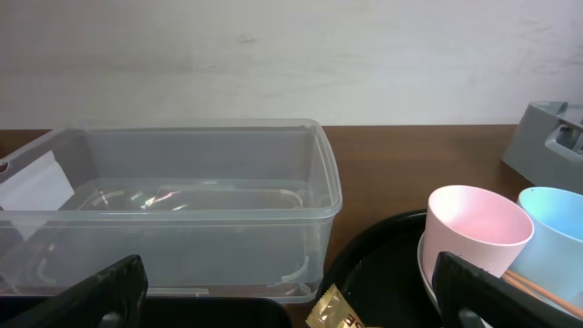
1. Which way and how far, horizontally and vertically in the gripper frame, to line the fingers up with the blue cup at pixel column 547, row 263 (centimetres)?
right: 21.5cm and down: 11.0cm
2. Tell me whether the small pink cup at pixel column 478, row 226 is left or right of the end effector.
right
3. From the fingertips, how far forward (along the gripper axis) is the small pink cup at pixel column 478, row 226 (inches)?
6.0in
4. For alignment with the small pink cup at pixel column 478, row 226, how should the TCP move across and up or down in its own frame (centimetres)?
right: 17.6cm and down: 10.1cm
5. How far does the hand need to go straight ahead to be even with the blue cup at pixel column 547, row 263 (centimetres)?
11.3cm
